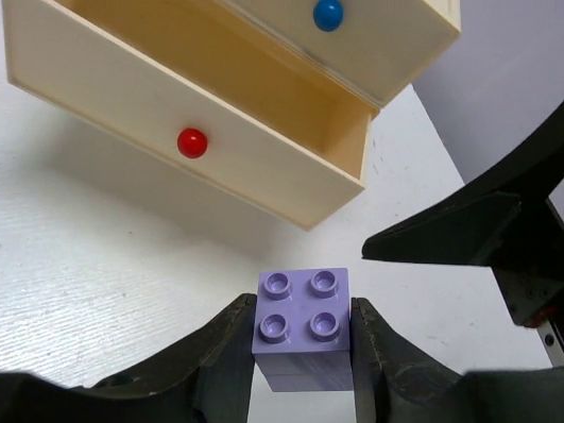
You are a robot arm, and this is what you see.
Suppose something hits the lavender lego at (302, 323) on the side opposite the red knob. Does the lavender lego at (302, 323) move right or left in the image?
left

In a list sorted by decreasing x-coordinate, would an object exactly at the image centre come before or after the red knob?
before

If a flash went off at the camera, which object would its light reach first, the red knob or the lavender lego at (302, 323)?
the lavender lego

